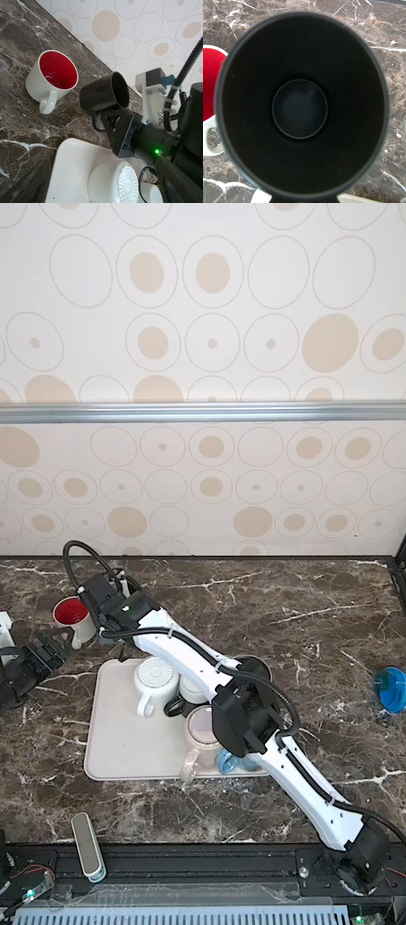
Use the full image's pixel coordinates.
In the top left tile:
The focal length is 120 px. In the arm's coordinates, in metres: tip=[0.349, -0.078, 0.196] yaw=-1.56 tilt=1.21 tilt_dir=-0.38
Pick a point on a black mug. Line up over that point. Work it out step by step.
Black mug: at (104, 94)
Going straight down, the gripper lands at: (25, 175)
Error right in the picture ≈ 0.065 m
Error up in the picture ≈ 0.127 m
Picture right, in the arm's axes = (cos(yaw), sin(yaw)) = (cos(-1.56), sin(-1.56)) = (0.011, -1.000)
Picture up, in the arm's axes = (-sin(yaw), cos(yaw)) = (1.000, 0.011)
Move = error right × picture right + error up × picture up = 0.065 × (0.011, -1.000) + 0.127 × (1.000, 0.011) = (0.128, -0.064) m
Goal = tip + move = (0.349, -0.078) + (0.128, -0.064) = (0.477, -0.142) m
Length of the move = √(0.128² + (-0.064)²) = 0.143 m
Lined up before moving (within 0.02 m)? 0.143 ≥ 0.02, so no
